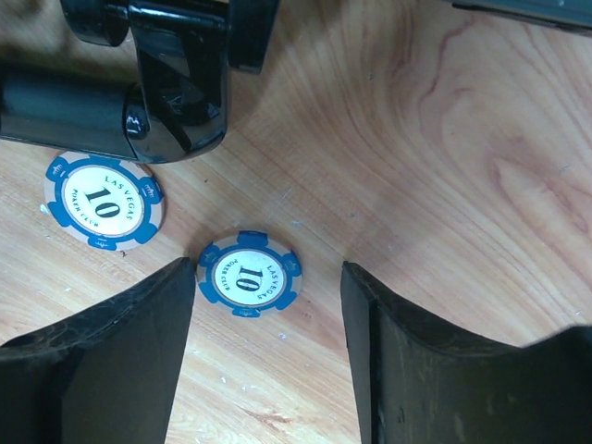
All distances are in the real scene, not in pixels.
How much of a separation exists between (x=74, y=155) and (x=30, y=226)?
0.038 meters

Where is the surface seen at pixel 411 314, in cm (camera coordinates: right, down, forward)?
(2.6, 2.1, 9.2)

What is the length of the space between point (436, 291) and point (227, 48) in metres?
0.125

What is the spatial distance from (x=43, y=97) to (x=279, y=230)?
3.17 inches

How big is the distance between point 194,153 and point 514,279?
0.128 meters

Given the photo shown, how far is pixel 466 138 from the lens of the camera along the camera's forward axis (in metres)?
0.125

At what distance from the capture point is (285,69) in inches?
4.45

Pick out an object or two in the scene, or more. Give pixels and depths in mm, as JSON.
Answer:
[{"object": "handle", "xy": [31, 109], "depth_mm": 95}]

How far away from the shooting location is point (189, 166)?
0.128 m

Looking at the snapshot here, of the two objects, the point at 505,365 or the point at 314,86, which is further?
the point at 314,86

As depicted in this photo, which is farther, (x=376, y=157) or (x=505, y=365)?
(x=376, y=157)

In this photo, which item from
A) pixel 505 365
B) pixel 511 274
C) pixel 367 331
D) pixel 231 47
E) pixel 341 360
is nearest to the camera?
pixel 505 365

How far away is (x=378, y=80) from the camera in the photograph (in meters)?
0.115

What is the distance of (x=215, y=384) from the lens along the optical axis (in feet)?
0.607

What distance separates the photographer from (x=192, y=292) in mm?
146

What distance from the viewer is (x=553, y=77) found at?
0.115 meters

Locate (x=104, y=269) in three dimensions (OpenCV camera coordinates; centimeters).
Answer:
(-7.3, 1.8, 14.9)

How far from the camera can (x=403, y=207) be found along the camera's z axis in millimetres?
137
